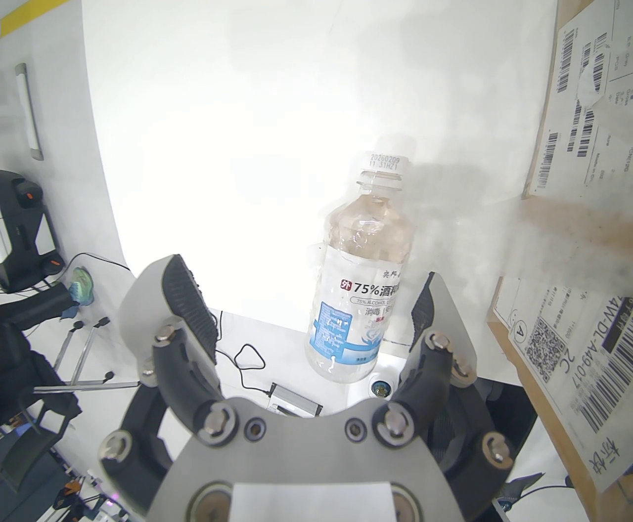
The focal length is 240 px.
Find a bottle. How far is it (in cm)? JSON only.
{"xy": [368, 234], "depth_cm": 15.5}
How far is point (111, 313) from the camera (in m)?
1.482
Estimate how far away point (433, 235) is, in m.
0.192
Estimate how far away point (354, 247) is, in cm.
15.8
